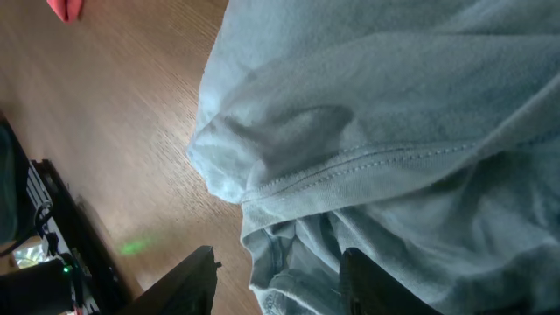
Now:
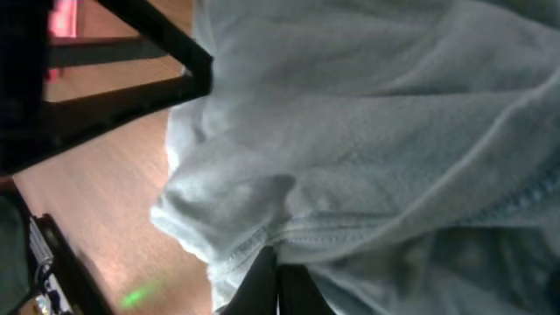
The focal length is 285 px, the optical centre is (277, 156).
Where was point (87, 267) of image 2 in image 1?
[87, 215]
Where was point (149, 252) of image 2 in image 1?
[158, 200]
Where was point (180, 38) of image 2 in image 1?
moved
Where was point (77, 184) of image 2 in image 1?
[85, 130]
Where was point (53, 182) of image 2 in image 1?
[57, 128]
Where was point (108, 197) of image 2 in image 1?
[119, 144]
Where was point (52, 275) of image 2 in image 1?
[51, 218]
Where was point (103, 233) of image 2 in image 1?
[109, 180]
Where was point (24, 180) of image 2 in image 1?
[22, 125]
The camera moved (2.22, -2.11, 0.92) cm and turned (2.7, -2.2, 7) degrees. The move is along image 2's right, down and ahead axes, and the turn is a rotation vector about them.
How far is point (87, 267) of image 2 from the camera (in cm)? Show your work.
Same point in image 1: (87, 215)
Lens distortion: small
With the camera's turn undone = (87, 215) rotated by (-2.7, 2.2, -7) degrees = (109, 249)
Parallax in x = 109 - 87 = 22 px
Pixels from centre = 109 - 277 = -168 px
Depth = (focal length × move right - pixels from centre × move ahead) / parallax = (285 × 2.22 - (-168) × 0.92) / 22 = (632.7 - (-154.56)) / 22 = 787.26 / 22 = 35.8 cm
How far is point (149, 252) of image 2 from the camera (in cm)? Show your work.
Same point in image 1: (158, 200)
Lens distortion: small
With the camera's turn undone = (158, 200) rotated by (-2.7, 2.2, -7) degrees = (177, 227)
Parallax in x = 177 - 149 = 28 px
Pixels from centre = 177 - 277 = -100 px
Depth = (focal length × move right - pixels from centre × move ahead) / parallax = (285 × 2.22 - (-100) × 0.92) / 28 = (632.7 - (-92)) / 28 = 724.7 / 28 = 25.9 cm
